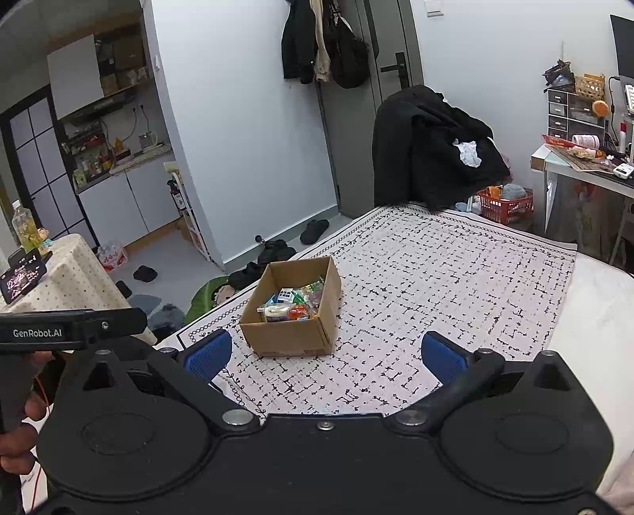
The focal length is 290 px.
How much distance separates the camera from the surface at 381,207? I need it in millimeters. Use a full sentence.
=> The range from the camera to the surface at 381,207 is 962 millimeters.
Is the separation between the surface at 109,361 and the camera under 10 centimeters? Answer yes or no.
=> Yes
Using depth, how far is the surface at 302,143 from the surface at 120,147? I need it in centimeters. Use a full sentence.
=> A string stretched from the surface at 302,143 to the surface at 120,147 would measure 195.3 centimeters.
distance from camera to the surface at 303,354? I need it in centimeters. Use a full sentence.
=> The camera sees the surface at 303,354 at a depth of 52.7 centimeters.
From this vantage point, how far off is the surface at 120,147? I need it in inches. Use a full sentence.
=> From the viewpoint of this photo, the surface at 120,147 is 87.4 inches away.
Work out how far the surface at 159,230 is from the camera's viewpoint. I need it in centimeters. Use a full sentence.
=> The surface at 159,230 appears at a camera distance of 238.9 centimeters.
